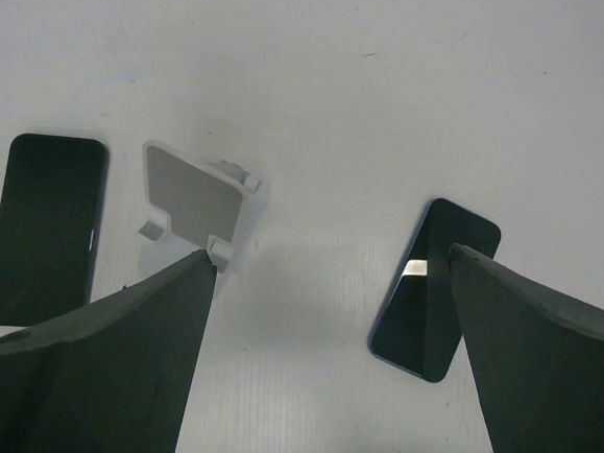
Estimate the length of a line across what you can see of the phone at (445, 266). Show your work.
Physical size ~ 14.4 cm
Opposite edges: (401, 368), (469, 211)
Size in pixels = sqrt((469 - 401)**2 + (368 - 211)**2) = 171 px
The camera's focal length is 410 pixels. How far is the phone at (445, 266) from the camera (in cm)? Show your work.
Depth = focal length * physical size / size in pixels = 410 * 14.4 / 171 = 34.5 cm
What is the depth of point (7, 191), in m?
0.304
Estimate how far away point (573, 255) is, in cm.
37.2
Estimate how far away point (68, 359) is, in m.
0.069
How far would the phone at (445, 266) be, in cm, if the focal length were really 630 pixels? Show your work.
Depth = focal length * physical size / size in pixels = 630 * 14.4 / 171 = 53.1 cm
